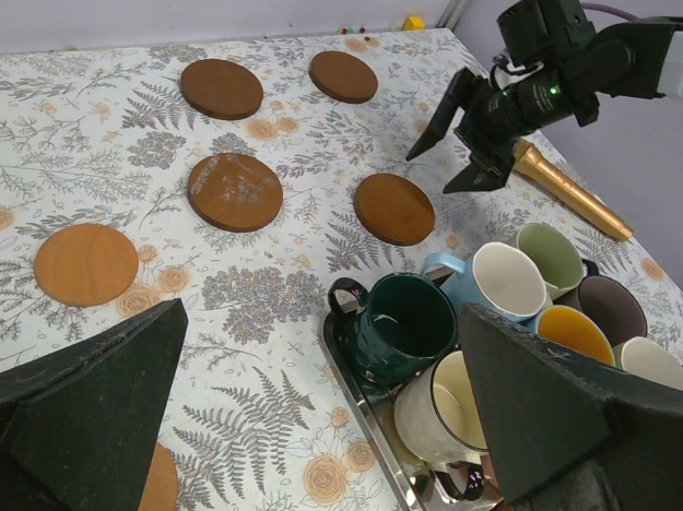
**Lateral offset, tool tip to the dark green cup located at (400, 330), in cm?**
8.0 centimetres to the right

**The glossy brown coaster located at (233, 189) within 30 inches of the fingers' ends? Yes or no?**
Yes

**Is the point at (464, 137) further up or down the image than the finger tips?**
Up

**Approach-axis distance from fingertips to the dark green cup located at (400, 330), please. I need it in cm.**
17.8 centimetres

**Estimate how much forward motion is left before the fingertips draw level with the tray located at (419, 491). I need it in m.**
0.027 metres

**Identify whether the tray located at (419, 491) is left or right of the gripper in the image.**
Right

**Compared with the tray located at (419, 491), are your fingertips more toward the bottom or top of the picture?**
Top

